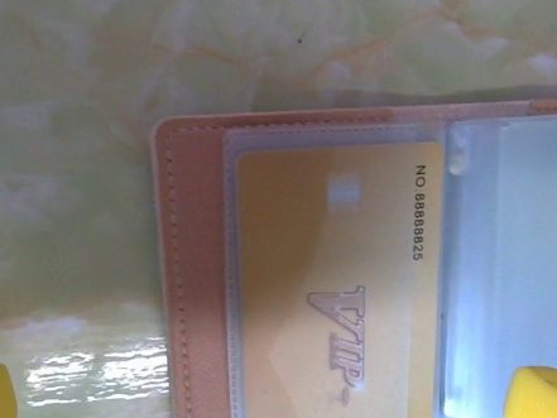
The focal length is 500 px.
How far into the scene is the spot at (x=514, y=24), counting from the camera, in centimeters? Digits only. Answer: 13.9
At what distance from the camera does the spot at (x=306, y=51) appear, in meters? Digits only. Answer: 0.122
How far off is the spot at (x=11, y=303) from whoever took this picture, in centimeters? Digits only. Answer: 10.9
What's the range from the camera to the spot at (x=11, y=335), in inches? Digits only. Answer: 4.4
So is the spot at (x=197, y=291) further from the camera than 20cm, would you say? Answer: No
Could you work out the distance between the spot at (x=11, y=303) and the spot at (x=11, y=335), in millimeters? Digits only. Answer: 8
